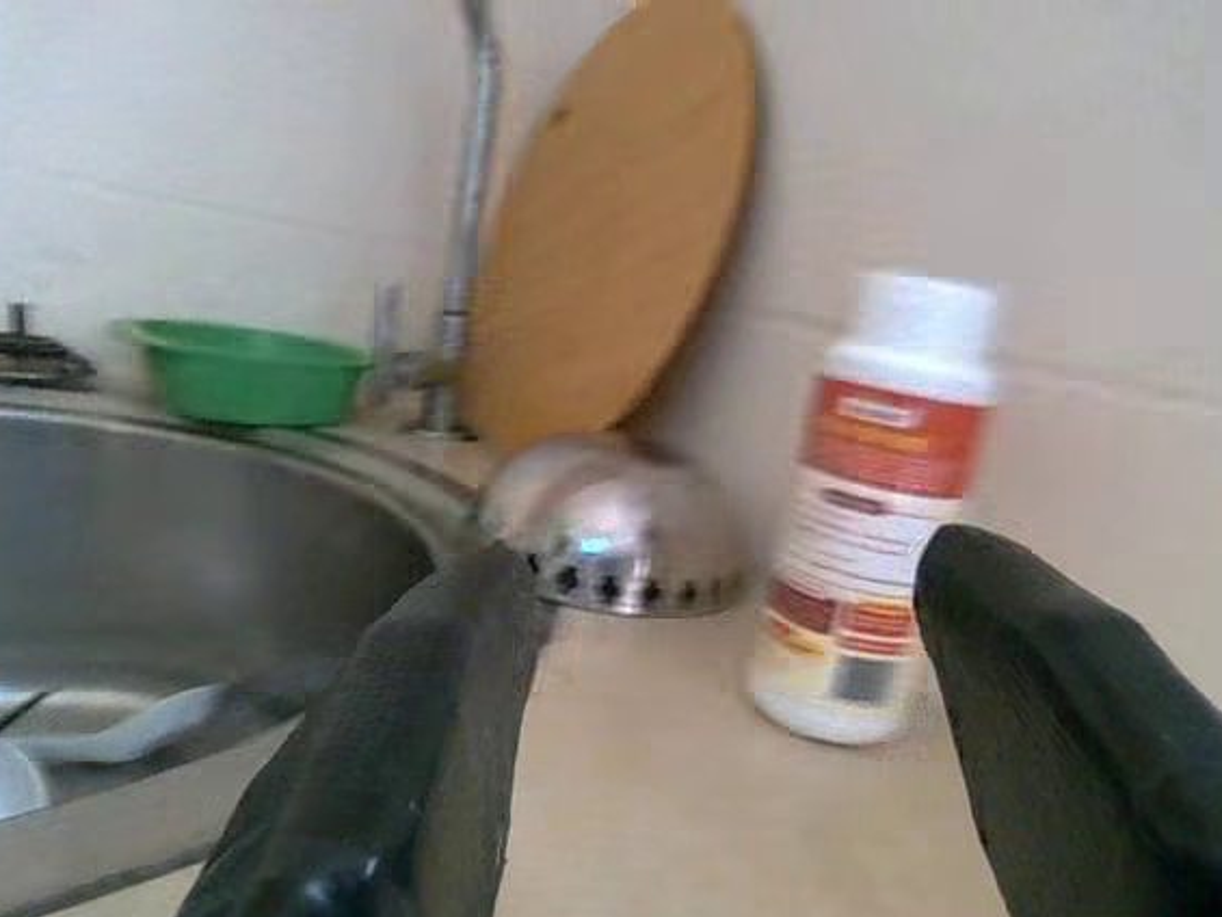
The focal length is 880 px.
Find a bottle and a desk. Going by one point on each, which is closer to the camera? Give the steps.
Bottle: pixel (879, 509), depth ≈ 23.8 cm
Desk: pixel (695, 868), depth ≈ 19.6 cm
Depths: 19.6 < 23.8
Answer: desk
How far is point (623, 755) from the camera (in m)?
0.238
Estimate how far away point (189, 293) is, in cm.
56.4
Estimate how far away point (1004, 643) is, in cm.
7.7
